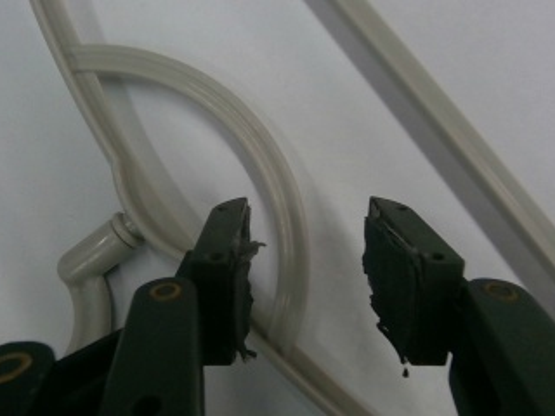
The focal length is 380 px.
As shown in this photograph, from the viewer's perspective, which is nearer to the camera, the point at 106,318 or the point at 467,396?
the point at 467,396

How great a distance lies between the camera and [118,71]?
5.08 inches

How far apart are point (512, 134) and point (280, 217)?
8.7 centimetres

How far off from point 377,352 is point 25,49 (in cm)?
16.2

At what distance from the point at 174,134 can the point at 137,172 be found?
1.8cm

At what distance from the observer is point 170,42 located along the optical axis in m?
0.13

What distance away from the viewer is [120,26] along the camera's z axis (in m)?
0.13

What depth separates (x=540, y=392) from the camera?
4.8cm

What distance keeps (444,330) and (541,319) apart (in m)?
0.02

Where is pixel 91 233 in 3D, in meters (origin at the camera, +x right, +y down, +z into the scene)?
(-0.064, 0.009, 0.129)

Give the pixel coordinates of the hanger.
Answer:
(292, 234)

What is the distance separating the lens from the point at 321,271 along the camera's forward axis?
0.13 meters

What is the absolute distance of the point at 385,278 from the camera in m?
0.09

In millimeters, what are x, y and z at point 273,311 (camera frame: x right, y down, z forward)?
(-1, 34, 126)

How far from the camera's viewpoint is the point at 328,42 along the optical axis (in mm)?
134

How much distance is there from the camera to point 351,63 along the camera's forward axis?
5.25 inches

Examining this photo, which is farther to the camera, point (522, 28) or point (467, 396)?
point (522, 28)
